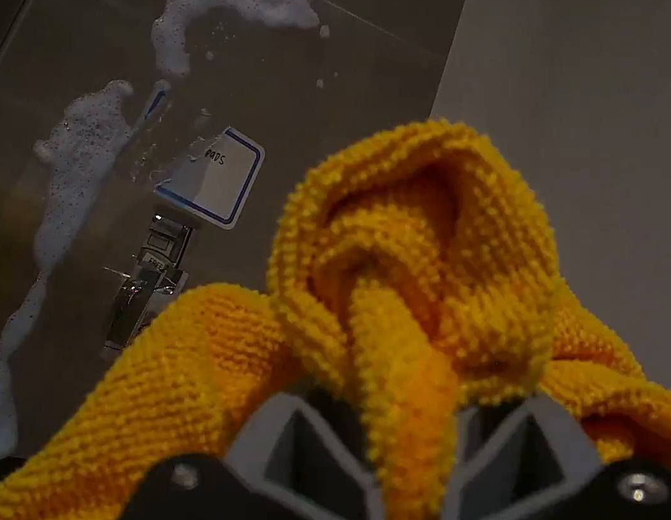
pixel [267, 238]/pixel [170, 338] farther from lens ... Pixel [267, 238].
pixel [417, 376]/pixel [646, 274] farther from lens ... Pixel [646, 274].
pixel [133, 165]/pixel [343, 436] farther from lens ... Pixel [133, 165].
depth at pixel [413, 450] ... 9.2cm.
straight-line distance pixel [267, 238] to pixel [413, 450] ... 33.5cm.
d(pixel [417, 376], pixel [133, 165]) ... 29.1cm.
